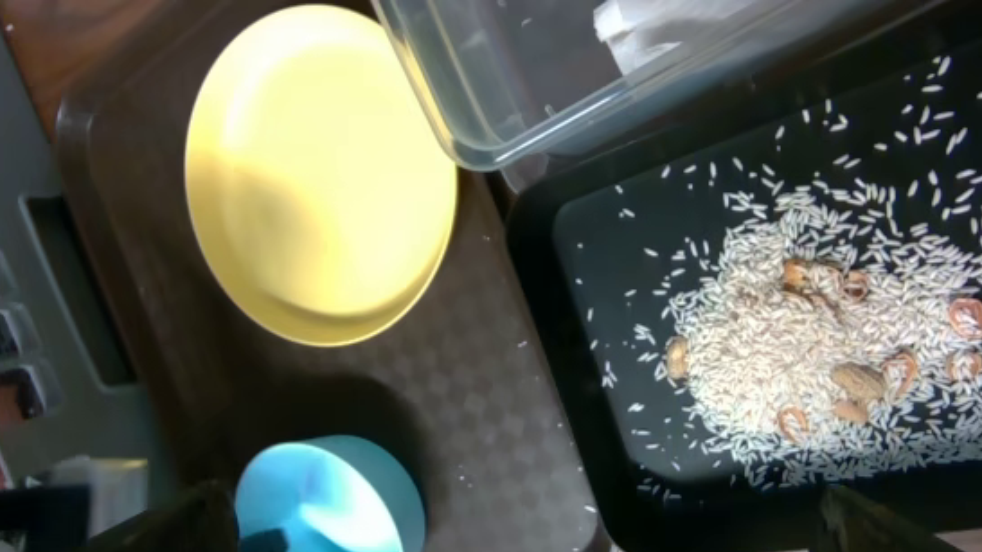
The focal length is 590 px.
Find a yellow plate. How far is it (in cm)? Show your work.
Position in the image: (319, 168)
Endpoints: (237, 36), (389, 326)
Size in pixels = √((389 - 237)² + (326 - 36)²) = 327 px
Real size ≈ 18.4 cm
Depth = focal length × real size / size in pixels = 590 × 18.4 / 327 = 33.2 cm
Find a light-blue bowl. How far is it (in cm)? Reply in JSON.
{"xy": [328, 488], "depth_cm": 36.9}
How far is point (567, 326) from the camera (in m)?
0.304
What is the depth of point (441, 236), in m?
0.316
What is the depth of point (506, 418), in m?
0.327
